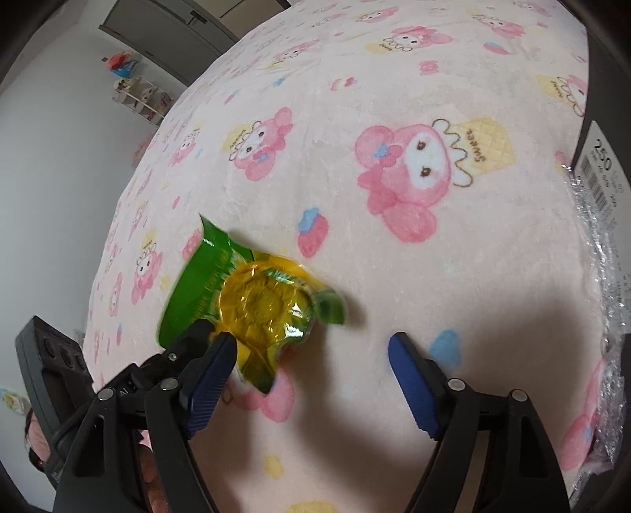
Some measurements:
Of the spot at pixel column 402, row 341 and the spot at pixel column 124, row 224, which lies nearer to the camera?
the spot at pixel column 402, row 341
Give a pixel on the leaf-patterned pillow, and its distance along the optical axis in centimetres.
no leaf-patterned pillow in view
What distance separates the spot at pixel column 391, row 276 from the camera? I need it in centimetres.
11.2 centimeters
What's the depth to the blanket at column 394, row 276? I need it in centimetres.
11.1 centimeters
